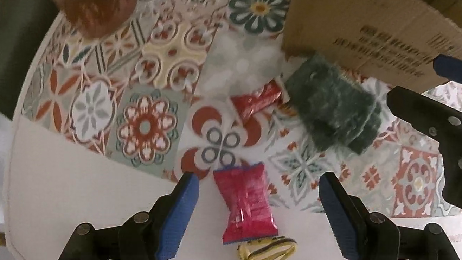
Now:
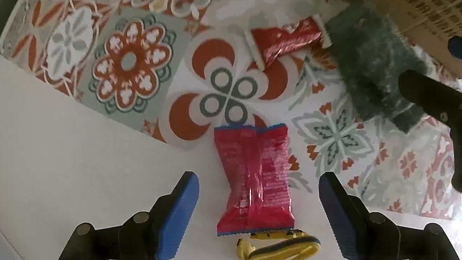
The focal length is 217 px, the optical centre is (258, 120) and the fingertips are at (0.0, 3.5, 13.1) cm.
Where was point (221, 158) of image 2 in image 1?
[220, 191]
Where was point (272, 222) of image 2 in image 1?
[261, 232]
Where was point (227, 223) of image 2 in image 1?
[229, 235]
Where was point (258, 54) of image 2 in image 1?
[237, 115]
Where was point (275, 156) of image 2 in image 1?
[256, 185]
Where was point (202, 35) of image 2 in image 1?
[196, 104]
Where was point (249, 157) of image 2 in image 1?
[239, 187]
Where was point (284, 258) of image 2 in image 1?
[274, 258]
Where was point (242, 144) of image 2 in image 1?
[233, 179]
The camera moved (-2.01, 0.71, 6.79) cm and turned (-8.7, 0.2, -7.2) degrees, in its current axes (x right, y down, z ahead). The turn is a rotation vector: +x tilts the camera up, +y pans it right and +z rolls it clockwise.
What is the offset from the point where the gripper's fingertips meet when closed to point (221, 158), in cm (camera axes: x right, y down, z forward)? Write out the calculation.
Same point in image 1: (220, 191)
Lens distortion: small
Corrected for the turn = (220, 191) rotated by (8.7, -0.2, 7.2) degrees = (214, 151)
Shift in x = 214 − 221 = -7 px, too small to triangulate
Depth by eye ≈ 14.6 cm
Right of the camera ≈ -2.6 cm
Down from the camera ≈ 2.7 cm
From the fingertips = (right, down, depth) − fingertips = (-2.6, 2.7, 14.6) − (0.0, 3.5, 13.1) = (-2.6, -0.8, 1.5) cm
Between the fingers? no
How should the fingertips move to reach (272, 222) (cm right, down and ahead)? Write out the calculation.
Same point in image 1: (261, 232)
Lens distortion: too large to triangulate
Depth by eye ≈ 13.8 cm
Right of the camera ≈ 0.9 cm
Down from the camera ≈ 7.1 cm
From the fingertips = (right, down, depth) − fingertips = (0.9, 7.1, 13.8) − (0.0, 3.5, 13.1) = (0.9, 3.6, 0.7) cm
Between the fingers? no
